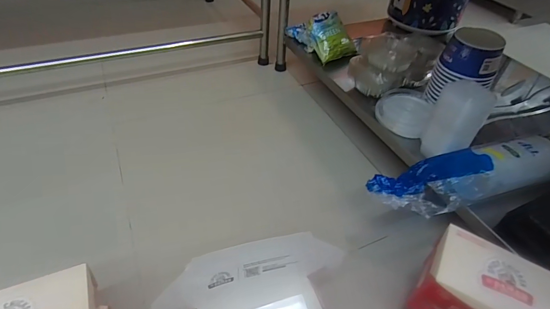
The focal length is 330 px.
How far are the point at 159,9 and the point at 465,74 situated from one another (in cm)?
151.5

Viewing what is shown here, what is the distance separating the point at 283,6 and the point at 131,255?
2.713ft

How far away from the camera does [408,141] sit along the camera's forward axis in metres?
0.718

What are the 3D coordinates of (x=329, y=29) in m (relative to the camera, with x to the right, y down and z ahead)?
(0.161, -0.369, 0.968)

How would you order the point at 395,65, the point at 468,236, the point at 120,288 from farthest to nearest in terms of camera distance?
1. the point at 395,65
2. the point at 120,288
3. the point at 468,236

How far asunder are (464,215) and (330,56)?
0.563 metres

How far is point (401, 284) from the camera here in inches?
24.76

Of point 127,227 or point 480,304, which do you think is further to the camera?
point 127,227

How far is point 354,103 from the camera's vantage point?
2.892ft

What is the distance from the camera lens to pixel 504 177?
0.570m

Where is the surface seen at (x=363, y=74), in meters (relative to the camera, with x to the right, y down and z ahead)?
(0.225, -0.201, 0.829)

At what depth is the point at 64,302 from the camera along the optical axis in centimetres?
46.1

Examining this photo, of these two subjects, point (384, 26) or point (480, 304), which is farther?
point (384, 26)

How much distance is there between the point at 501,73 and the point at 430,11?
1094 mm

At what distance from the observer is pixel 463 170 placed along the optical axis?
568mm

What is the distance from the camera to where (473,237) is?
48.9cm

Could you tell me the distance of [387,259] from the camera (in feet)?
2.183

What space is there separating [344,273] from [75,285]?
460 millimetres

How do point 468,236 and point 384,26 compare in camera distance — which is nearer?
point 468,236

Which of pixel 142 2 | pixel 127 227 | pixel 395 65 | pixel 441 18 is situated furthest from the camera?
pixel 142 2

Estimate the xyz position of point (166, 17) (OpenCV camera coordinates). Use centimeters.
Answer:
(-55.8, -70.8, 171.5)

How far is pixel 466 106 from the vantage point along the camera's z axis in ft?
1.915

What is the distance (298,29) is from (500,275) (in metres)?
0.874
